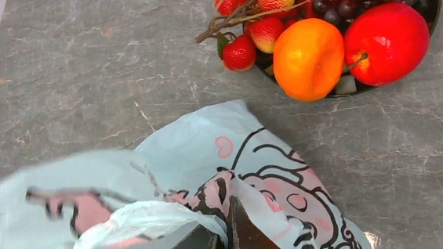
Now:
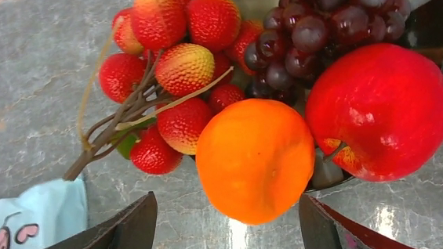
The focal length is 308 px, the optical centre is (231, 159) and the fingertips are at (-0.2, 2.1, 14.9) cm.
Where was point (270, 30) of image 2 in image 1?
out of view
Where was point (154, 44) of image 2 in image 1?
out of view
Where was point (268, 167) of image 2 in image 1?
[317, 61]
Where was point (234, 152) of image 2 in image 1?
[299, 47]
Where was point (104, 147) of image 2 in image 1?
[217, 32]
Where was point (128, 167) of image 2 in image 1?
[203, 75]
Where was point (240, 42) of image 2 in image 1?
out of view
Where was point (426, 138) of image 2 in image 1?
[411, 57]
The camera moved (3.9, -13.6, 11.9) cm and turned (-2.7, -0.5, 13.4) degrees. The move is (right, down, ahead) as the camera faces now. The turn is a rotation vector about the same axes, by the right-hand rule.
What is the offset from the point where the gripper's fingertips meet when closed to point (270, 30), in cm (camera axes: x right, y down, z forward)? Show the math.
In image 1: out of view, so can't triangulate
Estimated depth: about 18.8 cm
Right of the camera = (x - centre x) * depth / focal length = (270 - 231) * 18.8 / 308 = 2.4 cm
Down from the camera = (y - centre y) * depth / focal length = (30 - 159) * 18.8 / 308 = -7.9 cm
From the fingertips = (right, down, depth) - fingertips = (2.4, -7.9, 18.8) - (-0.2, 2.1, 14.9) = (2.6, -10.0, 3.9) cm
Between the fingers? no
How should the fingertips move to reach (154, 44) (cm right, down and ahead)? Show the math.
In image 1: out of view, so can't triangulate
Estimated depth: about 19.7 cm
Right of the camera: about -5.0 cm
Down from the camera: about -7.5 cm
From the fingertips = (right, down, depth) - fingertips = (-5.0, -7.5, 19.7) - (-0.2, 2.1, 14.9) = (-4.8, -9.6, 4.8) cm
Between the fingers? no
